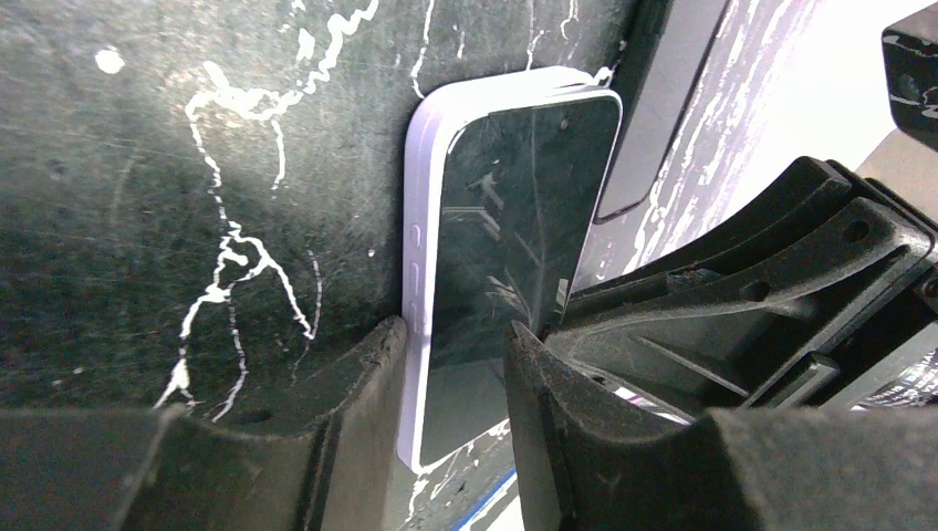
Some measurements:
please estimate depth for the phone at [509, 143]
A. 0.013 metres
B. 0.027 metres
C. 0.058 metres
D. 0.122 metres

D.

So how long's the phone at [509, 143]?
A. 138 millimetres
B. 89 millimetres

A.

